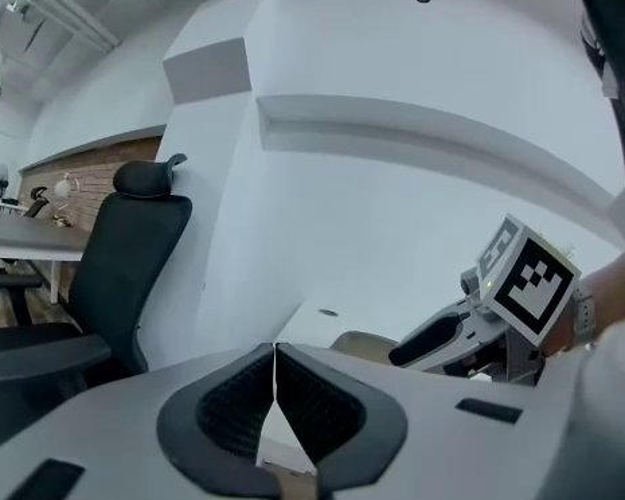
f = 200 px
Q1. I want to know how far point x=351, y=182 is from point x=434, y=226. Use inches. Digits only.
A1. 13.5

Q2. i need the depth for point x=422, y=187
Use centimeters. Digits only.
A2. 71.2

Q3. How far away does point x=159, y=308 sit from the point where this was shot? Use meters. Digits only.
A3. 0.596

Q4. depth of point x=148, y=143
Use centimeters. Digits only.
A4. 87.1

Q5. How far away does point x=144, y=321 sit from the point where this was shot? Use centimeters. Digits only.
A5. 59.9

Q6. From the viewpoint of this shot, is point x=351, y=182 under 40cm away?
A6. Nope.

